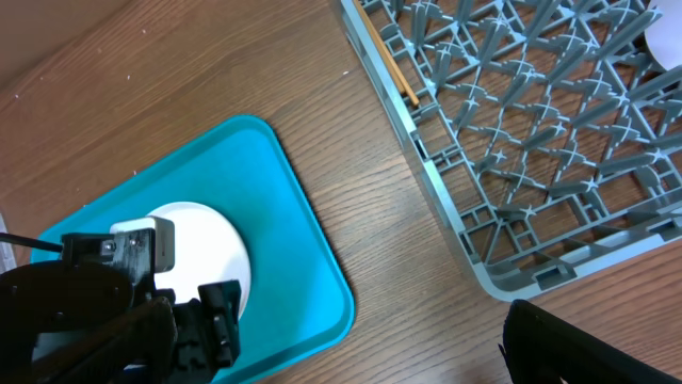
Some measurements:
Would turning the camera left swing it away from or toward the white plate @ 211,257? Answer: Toward.
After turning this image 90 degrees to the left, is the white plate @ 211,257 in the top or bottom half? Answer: Bottom.
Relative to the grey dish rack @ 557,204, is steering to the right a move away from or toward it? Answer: Toward.
